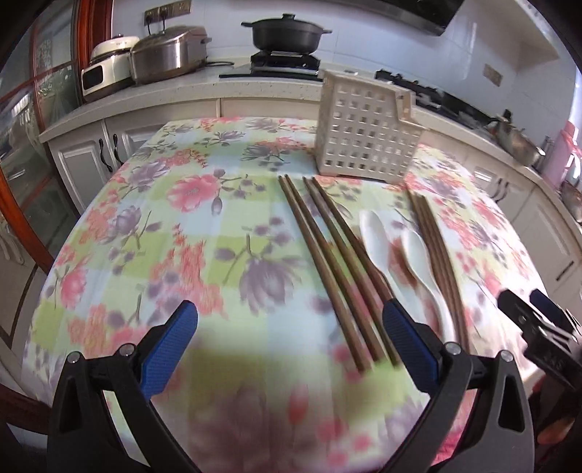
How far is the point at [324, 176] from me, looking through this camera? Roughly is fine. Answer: approximately 32 centimeters
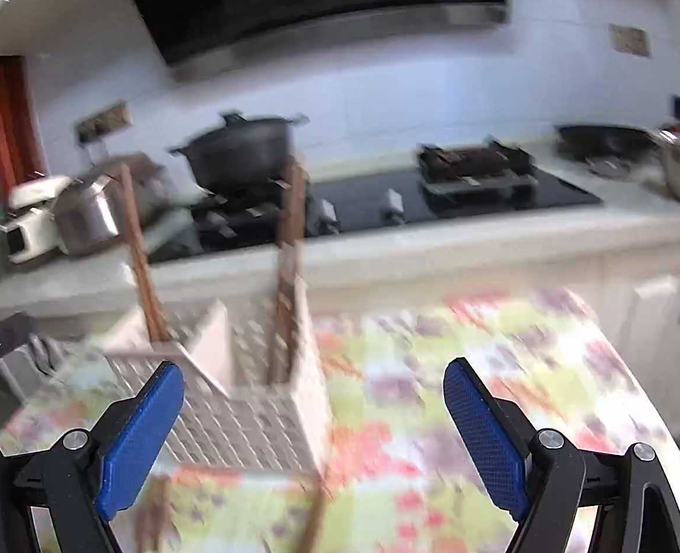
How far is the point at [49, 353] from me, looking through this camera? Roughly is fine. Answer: approximately 63 centimeters
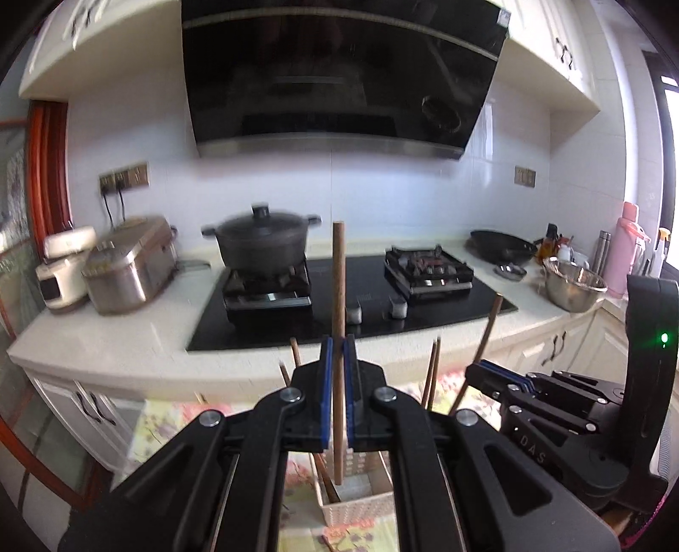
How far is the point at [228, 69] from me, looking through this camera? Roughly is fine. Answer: approximately 46 centimeters
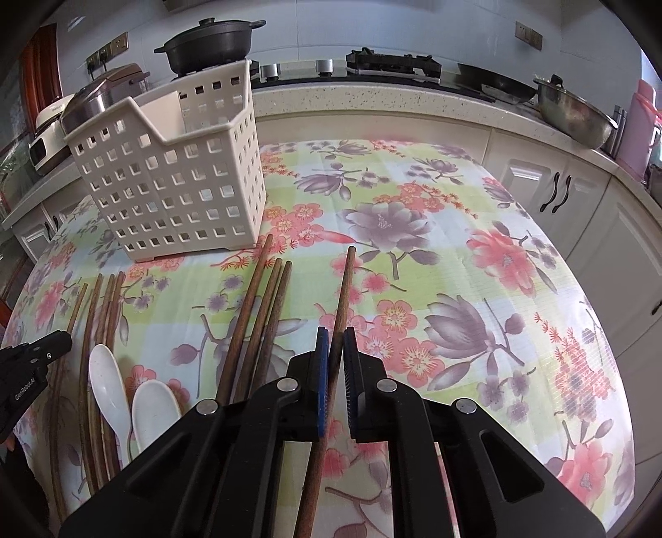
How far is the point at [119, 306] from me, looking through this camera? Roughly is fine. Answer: approximately 17 centimeters
